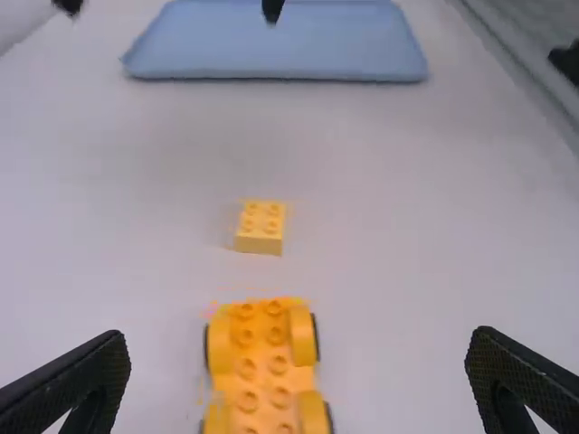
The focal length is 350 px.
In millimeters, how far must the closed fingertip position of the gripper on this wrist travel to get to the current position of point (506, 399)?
51

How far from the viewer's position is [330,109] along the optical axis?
1.272 feet

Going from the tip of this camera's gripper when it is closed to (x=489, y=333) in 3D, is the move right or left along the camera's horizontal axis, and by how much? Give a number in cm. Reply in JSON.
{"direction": "right", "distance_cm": 4.7}

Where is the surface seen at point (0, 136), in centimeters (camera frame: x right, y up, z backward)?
(-29.4, 8.4, -34.7)

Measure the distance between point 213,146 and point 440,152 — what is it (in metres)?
0.219

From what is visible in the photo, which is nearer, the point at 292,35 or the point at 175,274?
the point at 175,274

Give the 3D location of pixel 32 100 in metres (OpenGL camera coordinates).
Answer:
(-0.296, 0.134, -0.391)

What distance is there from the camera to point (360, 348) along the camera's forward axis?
0.211 meters

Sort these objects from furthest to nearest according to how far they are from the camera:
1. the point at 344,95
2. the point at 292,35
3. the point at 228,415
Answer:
1. the point at 292,35
2. the point at 344,95
3. the point at 228,415

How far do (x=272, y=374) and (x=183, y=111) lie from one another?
0.302 m

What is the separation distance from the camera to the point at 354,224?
0.910ft

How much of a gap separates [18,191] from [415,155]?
0.353 meters

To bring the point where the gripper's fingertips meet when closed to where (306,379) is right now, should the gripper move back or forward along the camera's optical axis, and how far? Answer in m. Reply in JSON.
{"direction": "forward", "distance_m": 0.080}

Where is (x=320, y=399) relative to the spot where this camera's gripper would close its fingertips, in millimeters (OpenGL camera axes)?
(10, -49, -70)

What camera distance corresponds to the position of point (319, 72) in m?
0.427

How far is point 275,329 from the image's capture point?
0.191 m

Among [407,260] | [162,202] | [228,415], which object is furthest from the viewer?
[162,202]

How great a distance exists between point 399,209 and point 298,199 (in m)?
0.083

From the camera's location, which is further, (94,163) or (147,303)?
(94,163)

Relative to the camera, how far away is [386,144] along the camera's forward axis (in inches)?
13.69

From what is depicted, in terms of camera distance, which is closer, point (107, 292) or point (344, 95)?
point (107, 292)

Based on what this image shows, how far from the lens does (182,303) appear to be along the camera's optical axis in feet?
0.752

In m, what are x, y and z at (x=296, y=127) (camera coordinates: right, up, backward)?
(-0.001, 0.096, -0.365)

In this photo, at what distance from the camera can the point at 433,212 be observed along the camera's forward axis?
287 mm

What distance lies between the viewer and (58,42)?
1.617 feet

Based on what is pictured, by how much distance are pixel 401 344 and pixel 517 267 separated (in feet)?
0.364

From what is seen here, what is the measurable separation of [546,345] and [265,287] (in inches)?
7.03
